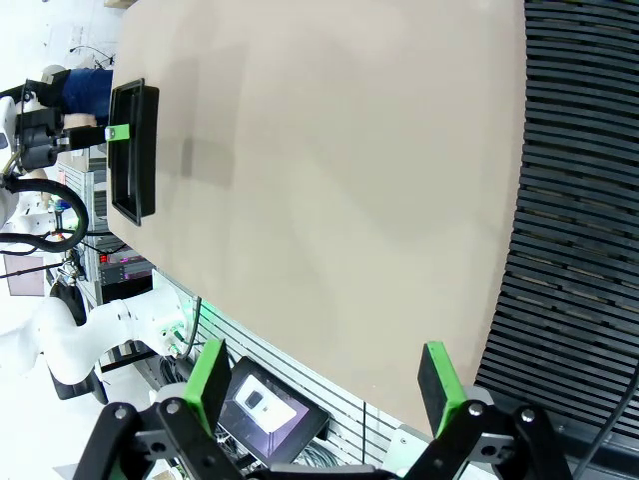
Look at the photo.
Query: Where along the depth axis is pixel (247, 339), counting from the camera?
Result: about 73.9cm
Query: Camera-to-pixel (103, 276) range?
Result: about 173.6cm
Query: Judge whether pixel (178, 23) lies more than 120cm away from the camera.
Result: no
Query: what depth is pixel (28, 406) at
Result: about 225.2cm
